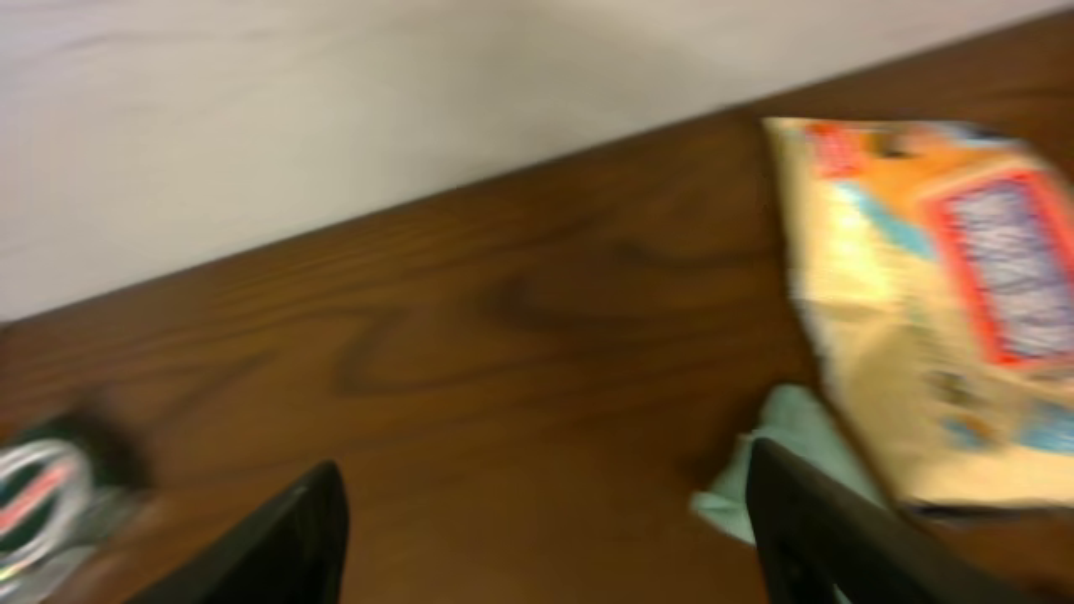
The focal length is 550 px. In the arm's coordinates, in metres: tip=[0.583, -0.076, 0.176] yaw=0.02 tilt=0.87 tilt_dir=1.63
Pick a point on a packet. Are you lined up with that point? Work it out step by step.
Packet: pixel (930, 218)
Going straight down, the gripper lands at: (548, 535)
Offset right in the picture ≈ 0.205 m
Offset up in the picture ≈ 0.154 m
Picture right, in the arm's axes = (cos(yaw), sin(yaw)) = (cos(0.02), sin(0.02)) = (1.000, 0.020)
Picture up, in the arm's axes = (-sin(yaw), cos(yaw)) = (-0.020, 1.000)
Move = offset right × picture right + offset up × picture up = 0.205 × (1.000, 0.020) + 0.154 × (-0.020, 1.000) = (0.202, 0.158) m
New position = tip + move = (0.583, -0.076) + (0.202, 0.158) = (0.785, 0.082) m
Length of the move = √(0.202² + 0.158²) = 0.256 m
Lined up (within 0.02 m)? 0.256 ≥ 0.02, so no
